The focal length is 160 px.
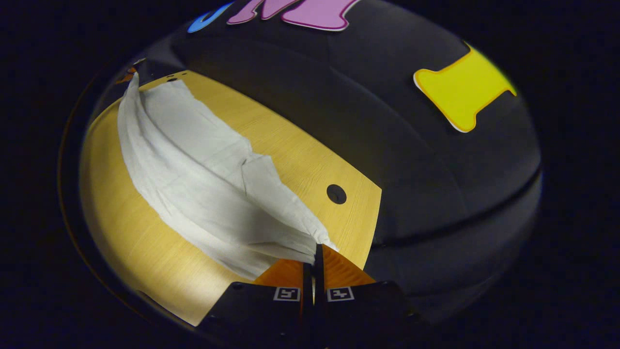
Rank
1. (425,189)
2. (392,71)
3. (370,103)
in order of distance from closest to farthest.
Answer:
(392,71), (370,103), (425,189)

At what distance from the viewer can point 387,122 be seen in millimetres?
260

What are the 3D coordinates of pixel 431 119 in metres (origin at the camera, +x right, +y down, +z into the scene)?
(0.215, -0.119, 0.193)

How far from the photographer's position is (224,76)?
0.36 m

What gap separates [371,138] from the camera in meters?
0.32

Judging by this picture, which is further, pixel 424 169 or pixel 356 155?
pixel 356 155

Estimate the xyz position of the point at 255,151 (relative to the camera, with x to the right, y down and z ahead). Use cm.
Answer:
(-12.4, -6.8, 32.3)

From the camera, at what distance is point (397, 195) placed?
0.41 metres

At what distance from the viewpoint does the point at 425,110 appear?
0.19 meters

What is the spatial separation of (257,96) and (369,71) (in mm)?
342

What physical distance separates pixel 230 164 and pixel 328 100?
24.8 cm

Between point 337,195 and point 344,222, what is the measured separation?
2.94 inches

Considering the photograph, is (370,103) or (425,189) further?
(425,189)

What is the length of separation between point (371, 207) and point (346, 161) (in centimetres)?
16.5

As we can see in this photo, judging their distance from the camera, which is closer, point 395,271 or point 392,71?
point 392,71

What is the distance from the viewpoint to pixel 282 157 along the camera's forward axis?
1.149ft

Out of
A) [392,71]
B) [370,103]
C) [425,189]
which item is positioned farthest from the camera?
[425,189]

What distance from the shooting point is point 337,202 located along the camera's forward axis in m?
0.35

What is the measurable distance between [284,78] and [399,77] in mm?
254

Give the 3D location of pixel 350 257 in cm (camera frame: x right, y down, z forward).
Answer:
(8.4, 19.0, 28.1)

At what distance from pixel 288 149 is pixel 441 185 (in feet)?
1.31

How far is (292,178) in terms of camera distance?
1.078 feet

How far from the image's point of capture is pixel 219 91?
376 mm
